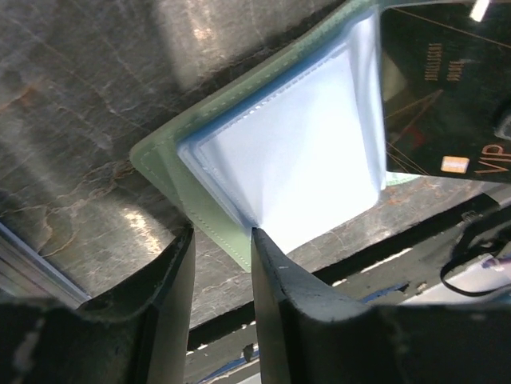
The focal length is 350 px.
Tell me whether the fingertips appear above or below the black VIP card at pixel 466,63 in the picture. below
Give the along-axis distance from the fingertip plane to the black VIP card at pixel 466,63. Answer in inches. 0.7
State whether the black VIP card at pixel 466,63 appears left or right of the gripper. right
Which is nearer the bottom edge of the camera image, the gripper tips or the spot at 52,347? the spot at 52,347
